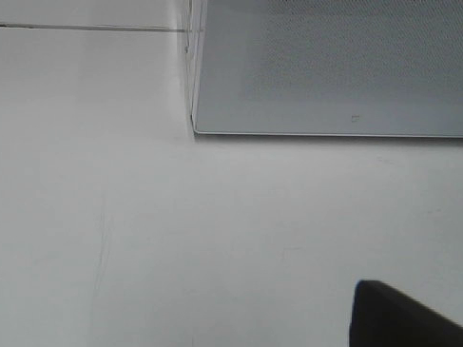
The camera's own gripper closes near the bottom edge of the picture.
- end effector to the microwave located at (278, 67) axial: 0.388m
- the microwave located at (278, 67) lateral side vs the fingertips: right
